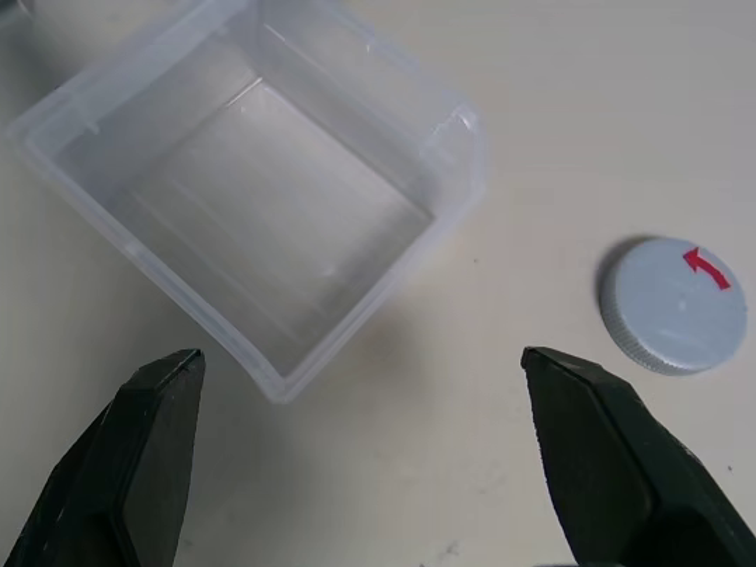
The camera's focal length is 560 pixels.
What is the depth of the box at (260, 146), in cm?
20.7
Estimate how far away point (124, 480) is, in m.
0.085
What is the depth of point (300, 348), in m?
0.181
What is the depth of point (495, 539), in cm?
16.8
